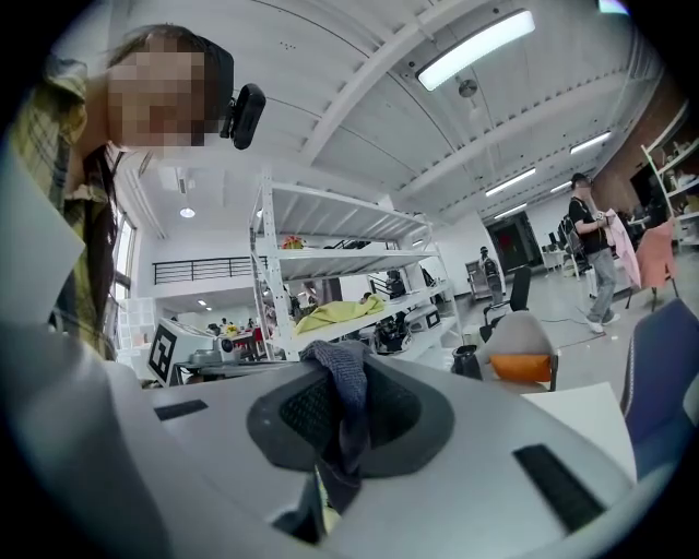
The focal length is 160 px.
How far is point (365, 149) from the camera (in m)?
1.838
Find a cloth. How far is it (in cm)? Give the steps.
Location: (339, 311)
Opposite edges: (299, 321), (383, 300)
Size in the image = sqrt((383 - 299)^2 + (321 - 300)^2) = 87 px
Real size: about 54.2 cm
Depth = focal length * real size / size in the image = 160 * 54.2 / 87 = 99.7 cm
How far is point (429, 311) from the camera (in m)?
1.661
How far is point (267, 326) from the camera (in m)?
1.072
